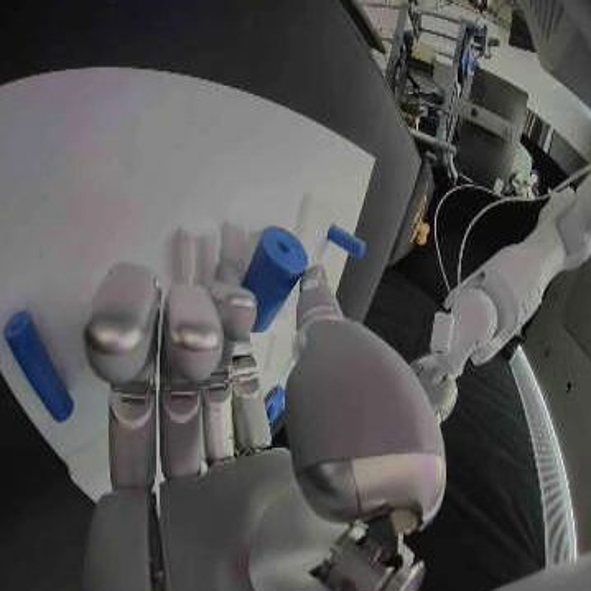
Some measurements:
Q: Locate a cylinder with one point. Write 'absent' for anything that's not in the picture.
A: x=272, y=275
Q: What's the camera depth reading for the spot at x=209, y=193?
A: 117 mm
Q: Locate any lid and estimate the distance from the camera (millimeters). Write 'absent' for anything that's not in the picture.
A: absent
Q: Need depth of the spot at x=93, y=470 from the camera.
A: 102 mm
